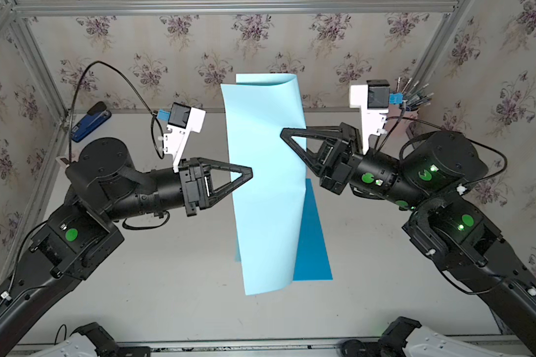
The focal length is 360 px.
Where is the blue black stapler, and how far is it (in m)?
(98, 114), 1.169 m
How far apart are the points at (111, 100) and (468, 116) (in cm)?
109.2
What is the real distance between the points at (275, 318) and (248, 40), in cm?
75.9
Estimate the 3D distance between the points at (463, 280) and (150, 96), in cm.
100.6
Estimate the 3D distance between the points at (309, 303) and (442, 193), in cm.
52.2
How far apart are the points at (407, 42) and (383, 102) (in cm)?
78.0
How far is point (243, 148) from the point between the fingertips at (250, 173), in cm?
3.8
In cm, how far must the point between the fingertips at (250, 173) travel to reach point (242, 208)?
5.1
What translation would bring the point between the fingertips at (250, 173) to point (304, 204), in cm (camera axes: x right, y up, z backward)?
7.9, -4.6, -1.1
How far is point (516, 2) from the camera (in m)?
0.813
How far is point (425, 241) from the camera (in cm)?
44.1
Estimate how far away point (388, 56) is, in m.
1.117
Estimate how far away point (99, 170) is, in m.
0.399
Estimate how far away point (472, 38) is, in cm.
95.5
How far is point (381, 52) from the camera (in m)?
1.114
